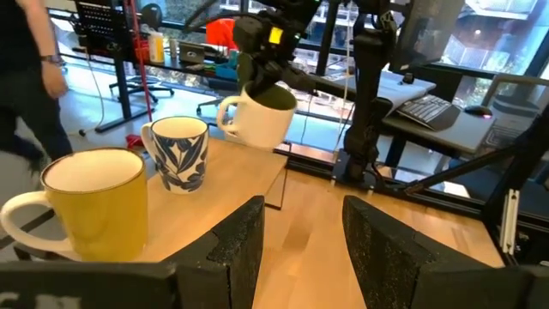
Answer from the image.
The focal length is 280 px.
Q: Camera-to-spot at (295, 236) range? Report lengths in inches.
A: 24 inches.
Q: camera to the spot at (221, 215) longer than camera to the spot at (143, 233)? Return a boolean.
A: True
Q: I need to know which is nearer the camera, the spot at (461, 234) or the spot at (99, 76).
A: The spot at (461, 234).
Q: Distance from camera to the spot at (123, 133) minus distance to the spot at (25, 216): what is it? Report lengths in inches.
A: 39 inches.
